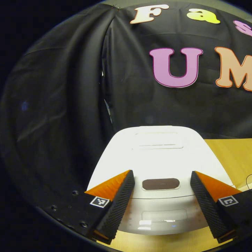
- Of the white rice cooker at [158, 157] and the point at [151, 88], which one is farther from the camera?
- The point at [151, 88]
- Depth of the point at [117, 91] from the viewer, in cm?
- Roughly 66.5 centimetres
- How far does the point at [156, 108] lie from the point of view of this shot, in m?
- Roughly 0.611 metres
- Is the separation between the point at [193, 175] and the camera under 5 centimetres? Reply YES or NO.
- NO
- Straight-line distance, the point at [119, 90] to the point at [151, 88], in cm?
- Roughly 19.3 centimetres
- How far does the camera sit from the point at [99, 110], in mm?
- Roughly 670 millimetres
